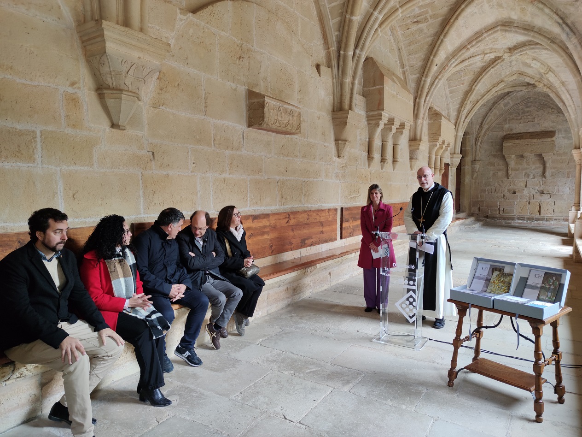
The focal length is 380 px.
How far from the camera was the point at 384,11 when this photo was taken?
5.22 metres

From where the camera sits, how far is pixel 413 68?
296 inches

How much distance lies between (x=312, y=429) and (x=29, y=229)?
6.39ft

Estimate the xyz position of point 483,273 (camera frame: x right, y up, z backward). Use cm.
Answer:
(123, -35, -246)

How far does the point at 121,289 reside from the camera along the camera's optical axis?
2408 mm

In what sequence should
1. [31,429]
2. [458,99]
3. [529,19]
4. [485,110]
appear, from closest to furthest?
[31,429]
[529,19]
[458,99]
[485,110]

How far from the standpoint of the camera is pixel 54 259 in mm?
2051

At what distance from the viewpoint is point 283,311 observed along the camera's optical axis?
4.02m

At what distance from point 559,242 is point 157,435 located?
9.78 metres

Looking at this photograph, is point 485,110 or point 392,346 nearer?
point 392,346

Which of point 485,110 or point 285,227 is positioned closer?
point 285,227

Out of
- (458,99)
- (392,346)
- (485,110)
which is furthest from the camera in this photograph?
(485,110)

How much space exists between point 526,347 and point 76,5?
414 cm

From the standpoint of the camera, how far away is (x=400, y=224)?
820 centimetres

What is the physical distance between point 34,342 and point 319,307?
2.75 m

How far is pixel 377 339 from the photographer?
3242 millimetres

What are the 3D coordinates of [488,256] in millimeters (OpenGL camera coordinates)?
(3606, -694, -7027)

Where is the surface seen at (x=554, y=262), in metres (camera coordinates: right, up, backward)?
(4.37, -0.73, -6.38)

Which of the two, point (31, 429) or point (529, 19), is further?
point (529, 19)

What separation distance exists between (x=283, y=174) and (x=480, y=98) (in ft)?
28.3

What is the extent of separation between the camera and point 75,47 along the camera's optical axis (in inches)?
100

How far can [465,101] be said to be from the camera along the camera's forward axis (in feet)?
33.6

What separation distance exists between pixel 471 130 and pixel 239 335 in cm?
1351
